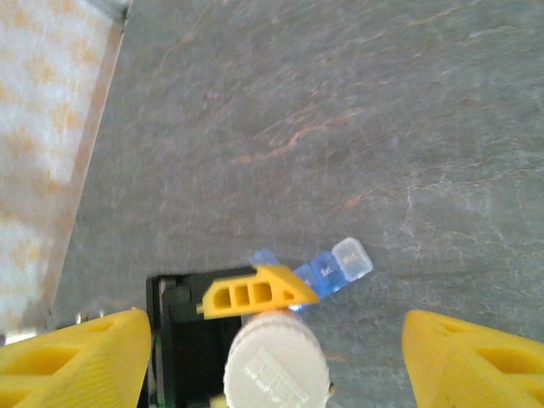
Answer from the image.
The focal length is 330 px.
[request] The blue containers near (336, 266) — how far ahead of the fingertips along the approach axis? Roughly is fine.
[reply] Around 213 mm
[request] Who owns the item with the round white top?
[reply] I can't tell who owns it from the photo.
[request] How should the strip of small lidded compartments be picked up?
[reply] Gently by its sides, keeping the lids shut.
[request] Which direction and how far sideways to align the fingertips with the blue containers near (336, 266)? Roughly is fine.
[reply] Right: 63 mm
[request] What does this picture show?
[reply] Yellow gripper fingers are over a grey, marble-patterned surface with a white-capped item, a black object, a yellow slotted piece and a row of small blue compartments.
